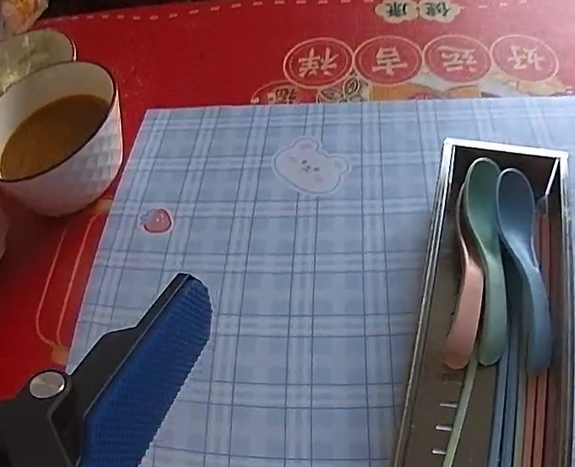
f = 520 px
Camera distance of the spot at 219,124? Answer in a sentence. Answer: The depth is 482 millimeters.
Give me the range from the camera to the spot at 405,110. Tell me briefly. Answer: Roughly 456 millimeters from the viewpoint.
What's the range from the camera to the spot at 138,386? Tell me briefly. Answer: Estimated at 94 millimeters.
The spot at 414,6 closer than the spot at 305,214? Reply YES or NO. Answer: NO
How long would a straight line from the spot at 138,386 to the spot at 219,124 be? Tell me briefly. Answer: About 411 millimeters.
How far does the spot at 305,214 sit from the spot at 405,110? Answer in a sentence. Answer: That's roughly 143 millimeters.
